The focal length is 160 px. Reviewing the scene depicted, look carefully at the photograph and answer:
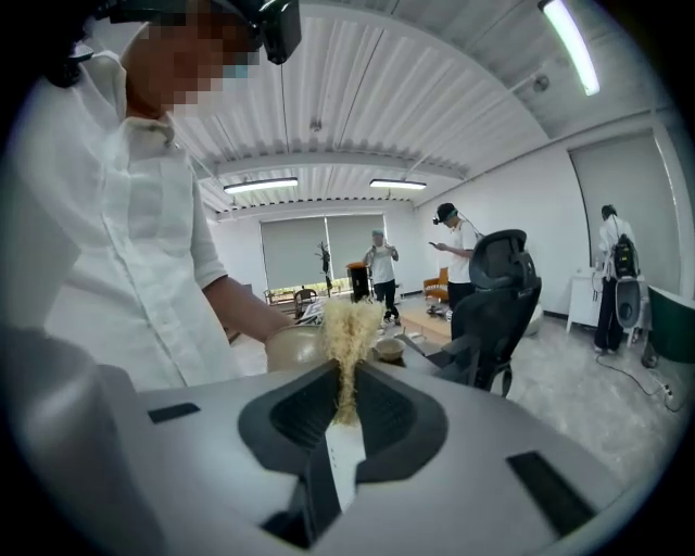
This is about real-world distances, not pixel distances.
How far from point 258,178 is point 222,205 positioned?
1.50 m

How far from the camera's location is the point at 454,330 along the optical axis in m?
0.46

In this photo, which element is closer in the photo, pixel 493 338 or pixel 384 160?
pixel 493 338

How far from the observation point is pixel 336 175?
9.241ft

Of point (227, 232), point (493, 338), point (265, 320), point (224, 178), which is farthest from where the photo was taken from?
point (227, 232)

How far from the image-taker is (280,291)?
3.94 metres

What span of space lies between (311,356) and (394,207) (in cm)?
490.7

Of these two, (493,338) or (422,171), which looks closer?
(493,338)

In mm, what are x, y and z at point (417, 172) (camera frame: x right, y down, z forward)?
(1254, -1996, 2573)

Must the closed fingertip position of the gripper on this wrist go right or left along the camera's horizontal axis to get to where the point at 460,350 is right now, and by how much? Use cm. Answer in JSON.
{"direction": "right", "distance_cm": 23.7}

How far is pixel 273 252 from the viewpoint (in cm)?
382.0

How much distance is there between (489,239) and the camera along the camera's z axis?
42.6 centimetres

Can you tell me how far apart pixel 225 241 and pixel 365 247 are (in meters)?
3.66

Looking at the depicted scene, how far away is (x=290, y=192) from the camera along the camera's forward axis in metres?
3.27

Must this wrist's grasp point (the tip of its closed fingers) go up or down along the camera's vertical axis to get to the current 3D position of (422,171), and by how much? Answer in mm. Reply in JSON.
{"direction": "up", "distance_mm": 2088}

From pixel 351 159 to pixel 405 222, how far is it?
2750 millimetres

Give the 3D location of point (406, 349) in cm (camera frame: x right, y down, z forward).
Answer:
(24.4, 29.7, 65.0)

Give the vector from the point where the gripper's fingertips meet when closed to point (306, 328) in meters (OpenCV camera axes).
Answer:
(-0.028, -0.014, 0.021)

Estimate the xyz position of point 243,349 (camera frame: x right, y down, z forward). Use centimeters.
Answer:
(-176.3, 115.3, 232.8)

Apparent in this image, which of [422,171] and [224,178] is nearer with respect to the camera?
[224,178]

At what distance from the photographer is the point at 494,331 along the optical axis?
1.633 ft

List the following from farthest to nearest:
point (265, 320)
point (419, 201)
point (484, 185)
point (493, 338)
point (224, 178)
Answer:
point (419, 201)
point (484, 185)
point (224, 178)
point (493, 338)
point (265, 320)

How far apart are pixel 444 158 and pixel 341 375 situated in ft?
12.14

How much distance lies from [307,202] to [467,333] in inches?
168.93

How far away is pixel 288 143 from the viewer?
70.43 inches

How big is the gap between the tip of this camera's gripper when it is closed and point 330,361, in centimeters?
0.7

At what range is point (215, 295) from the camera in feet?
0.89
